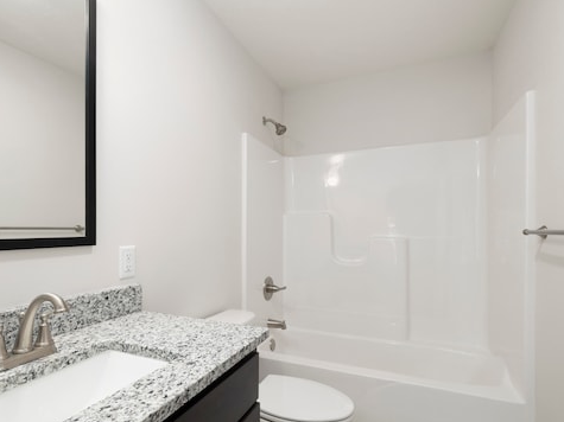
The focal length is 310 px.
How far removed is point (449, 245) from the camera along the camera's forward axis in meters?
2.27

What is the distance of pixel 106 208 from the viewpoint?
3.50ft

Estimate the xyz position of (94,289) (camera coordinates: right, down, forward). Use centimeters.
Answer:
(-65, 27, 100)

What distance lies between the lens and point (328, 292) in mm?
2518

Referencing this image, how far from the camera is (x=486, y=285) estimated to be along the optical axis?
7.10ft

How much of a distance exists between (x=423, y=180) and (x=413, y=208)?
0.21m

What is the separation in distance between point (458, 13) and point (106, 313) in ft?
7.64

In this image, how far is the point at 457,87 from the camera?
234 centimetres

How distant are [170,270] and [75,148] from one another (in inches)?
25.2

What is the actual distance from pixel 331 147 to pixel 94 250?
6.83ft

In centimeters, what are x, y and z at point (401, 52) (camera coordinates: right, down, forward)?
(83, -110, 226)

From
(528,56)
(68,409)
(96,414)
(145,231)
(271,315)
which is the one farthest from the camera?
(271,315)

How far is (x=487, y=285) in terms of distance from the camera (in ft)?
7.07

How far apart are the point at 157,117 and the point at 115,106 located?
22 centimetres

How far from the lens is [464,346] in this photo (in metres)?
2.15

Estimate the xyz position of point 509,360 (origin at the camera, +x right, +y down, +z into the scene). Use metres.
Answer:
(1.21, 0.81, 1.68)

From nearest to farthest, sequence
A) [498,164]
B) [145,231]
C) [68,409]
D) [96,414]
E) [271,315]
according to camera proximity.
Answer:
1. [96,414]
2. [68,409]
3. [145,231]
4. [498,164]
5. [271,315]

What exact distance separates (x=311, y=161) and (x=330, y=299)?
1.17 metres

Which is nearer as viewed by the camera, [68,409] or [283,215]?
[68,409]

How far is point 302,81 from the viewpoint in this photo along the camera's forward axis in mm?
2656

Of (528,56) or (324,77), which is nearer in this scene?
(528,56)

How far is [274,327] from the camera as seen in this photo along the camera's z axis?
2.27 m
